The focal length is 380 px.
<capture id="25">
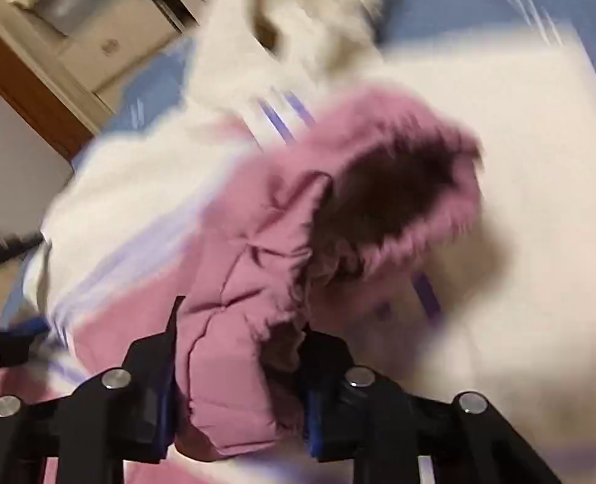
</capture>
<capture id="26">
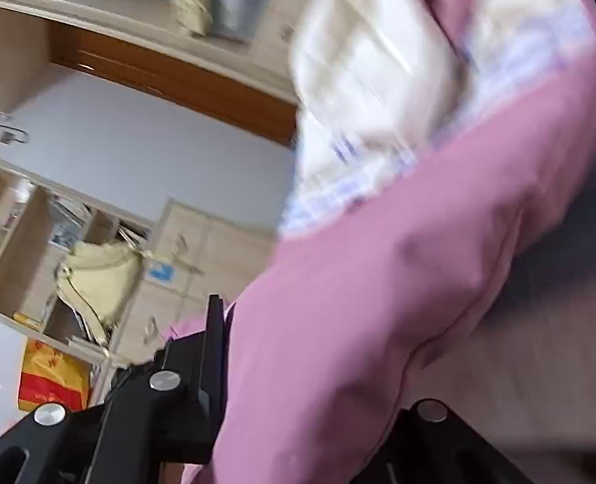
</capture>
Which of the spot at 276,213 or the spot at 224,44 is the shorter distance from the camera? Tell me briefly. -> Looks like the spot at 224,44.
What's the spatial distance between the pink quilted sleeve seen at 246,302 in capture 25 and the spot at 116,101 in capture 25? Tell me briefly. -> Around 59.0 inches.
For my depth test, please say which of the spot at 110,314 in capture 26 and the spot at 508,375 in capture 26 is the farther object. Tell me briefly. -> My answer is the spot at 110,314 in capture 26.
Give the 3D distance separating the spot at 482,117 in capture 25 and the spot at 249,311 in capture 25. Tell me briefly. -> Estimated: 9.7 inches.
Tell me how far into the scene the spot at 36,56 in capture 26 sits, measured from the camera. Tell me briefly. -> Looks like 81.3 inches.
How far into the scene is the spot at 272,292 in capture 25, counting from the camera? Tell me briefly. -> 3.4 inches.
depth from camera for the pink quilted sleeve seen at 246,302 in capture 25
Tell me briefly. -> I'd estimate 3.4 inches.
